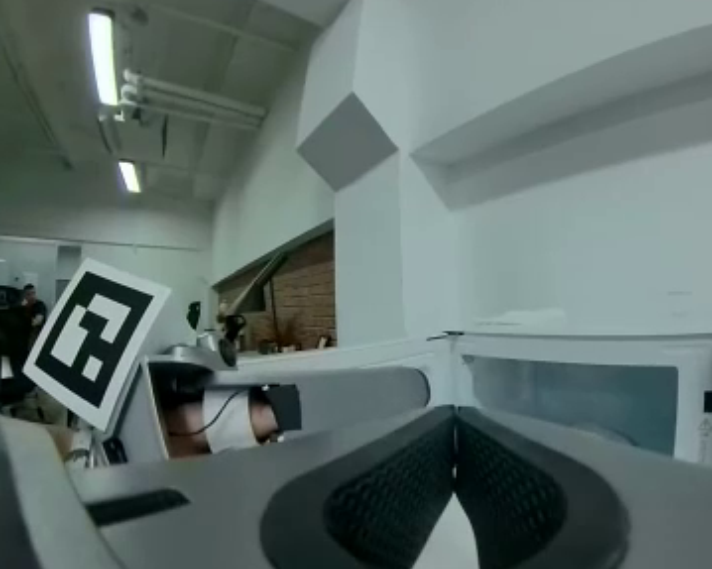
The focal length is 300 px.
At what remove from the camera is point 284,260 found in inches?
49.04

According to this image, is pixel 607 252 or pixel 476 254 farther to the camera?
pixel 476 254

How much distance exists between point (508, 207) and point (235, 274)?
11.250 ft

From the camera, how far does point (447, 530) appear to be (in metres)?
0.33

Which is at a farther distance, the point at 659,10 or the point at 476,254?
the point at 476,254

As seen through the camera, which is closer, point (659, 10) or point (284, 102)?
point (659, 10)

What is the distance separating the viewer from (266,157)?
8.259ft

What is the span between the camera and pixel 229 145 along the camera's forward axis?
13.352ft

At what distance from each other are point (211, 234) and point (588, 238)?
21.750 feet

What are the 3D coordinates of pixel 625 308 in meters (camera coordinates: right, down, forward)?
(0.531, 0.060, 0.439)

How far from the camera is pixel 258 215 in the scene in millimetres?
2532

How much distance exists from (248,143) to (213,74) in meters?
0.85

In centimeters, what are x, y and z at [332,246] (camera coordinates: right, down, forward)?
(-13.1, -20.1, 166.5)

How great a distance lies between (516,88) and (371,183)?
52.4cm

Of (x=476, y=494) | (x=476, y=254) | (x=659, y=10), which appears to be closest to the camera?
(x=476, y=494)

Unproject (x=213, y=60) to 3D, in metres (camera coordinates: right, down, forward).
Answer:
(-1.576, -2.125, 2.611)

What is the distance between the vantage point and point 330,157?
101.9 centimetres

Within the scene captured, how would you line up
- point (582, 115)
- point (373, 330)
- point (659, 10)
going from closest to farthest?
1. point (659, 10)
2. point (582, 115)
3. point (373, 330)

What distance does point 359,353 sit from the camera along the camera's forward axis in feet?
1.15

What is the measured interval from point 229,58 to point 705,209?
346.2 cm

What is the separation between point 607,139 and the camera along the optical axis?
45.0 centimetres

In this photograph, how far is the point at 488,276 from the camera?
2.470ft

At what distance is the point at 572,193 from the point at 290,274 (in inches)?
76.51
